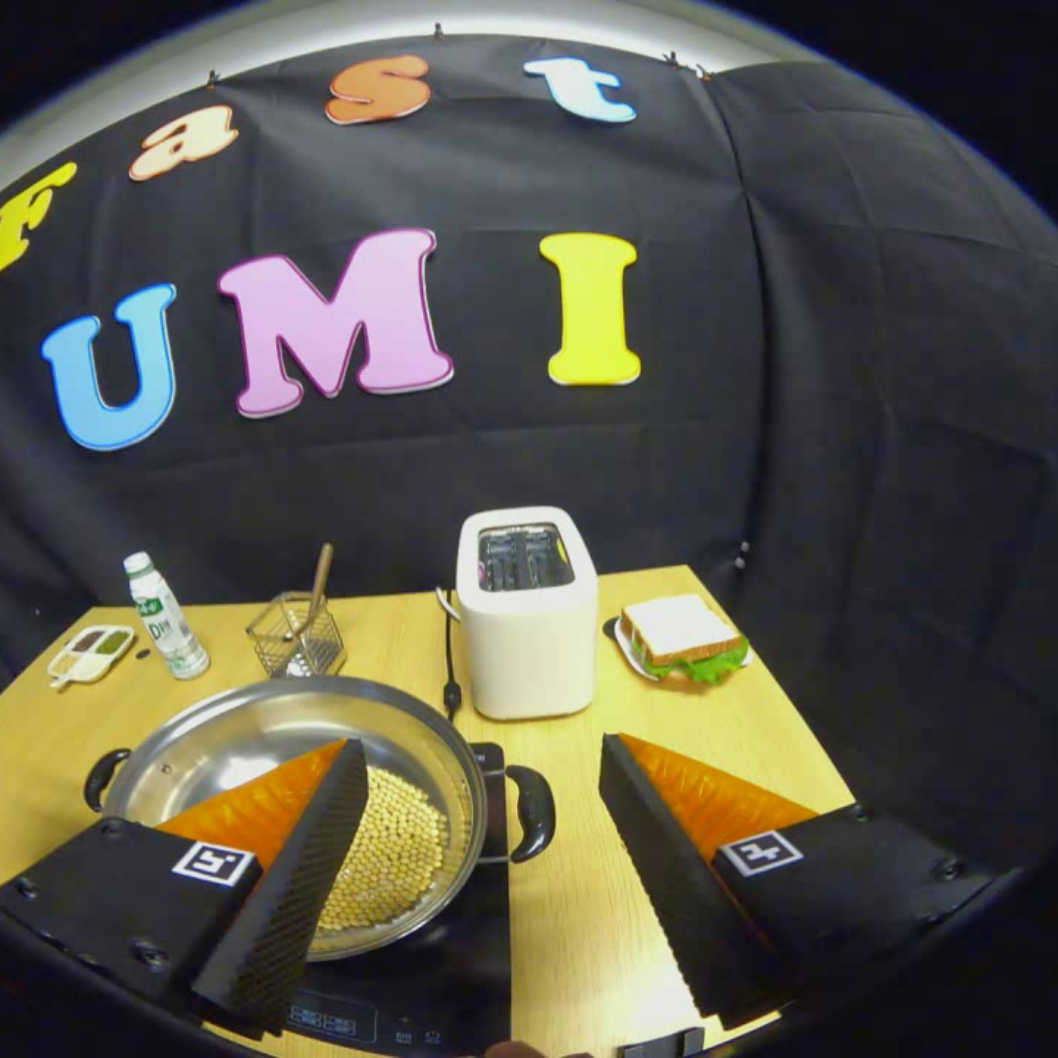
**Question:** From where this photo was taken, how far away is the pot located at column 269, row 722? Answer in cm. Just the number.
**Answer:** 34.3

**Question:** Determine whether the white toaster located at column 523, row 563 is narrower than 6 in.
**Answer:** Yes

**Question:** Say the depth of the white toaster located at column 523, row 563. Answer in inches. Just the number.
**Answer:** 17.8

